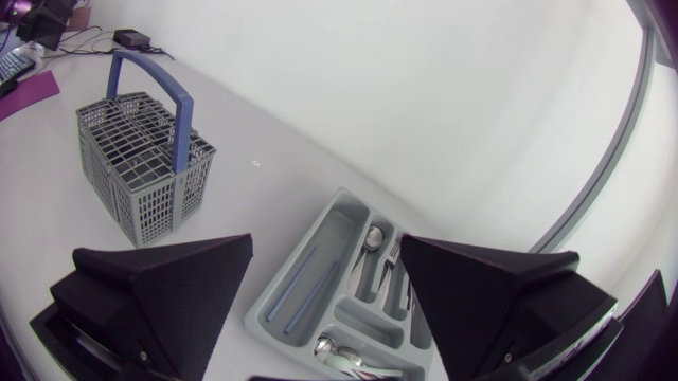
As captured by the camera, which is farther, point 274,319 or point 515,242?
point 515,242

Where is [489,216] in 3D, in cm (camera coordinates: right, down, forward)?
(57.0, 13.5, 71.2)

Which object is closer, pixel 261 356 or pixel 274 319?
pixel 261 356

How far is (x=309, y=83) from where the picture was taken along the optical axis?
71.4cm

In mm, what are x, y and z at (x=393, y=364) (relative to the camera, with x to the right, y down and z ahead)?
(97, 282, 275)

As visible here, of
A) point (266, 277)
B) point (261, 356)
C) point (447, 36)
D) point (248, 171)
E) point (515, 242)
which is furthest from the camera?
point (515, 242)

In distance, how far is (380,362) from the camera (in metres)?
0.28

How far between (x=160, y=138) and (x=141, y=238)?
13.7cm

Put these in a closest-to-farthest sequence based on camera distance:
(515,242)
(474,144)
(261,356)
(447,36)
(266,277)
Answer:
(261,356)
(266,277)
(447,36)
(474,144)
(515,242)

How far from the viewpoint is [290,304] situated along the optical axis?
1.027ft

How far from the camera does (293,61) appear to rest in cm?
69.7

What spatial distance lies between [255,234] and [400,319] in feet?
0.91

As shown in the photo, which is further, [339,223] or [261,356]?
[339,223]

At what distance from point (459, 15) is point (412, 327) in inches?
30.93

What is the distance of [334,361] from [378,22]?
2.559 feet

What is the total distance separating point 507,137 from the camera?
597mm

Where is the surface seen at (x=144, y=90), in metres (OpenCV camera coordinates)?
(-0.545, -0.260, 0.521)

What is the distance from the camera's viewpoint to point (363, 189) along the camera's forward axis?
692 mm

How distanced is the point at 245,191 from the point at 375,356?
0.37 meters

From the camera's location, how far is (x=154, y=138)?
0.26 meters

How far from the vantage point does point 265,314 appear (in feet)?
0.92

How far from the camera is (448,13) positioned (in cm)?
50.8

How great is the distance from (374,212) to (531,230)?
2.352 ft
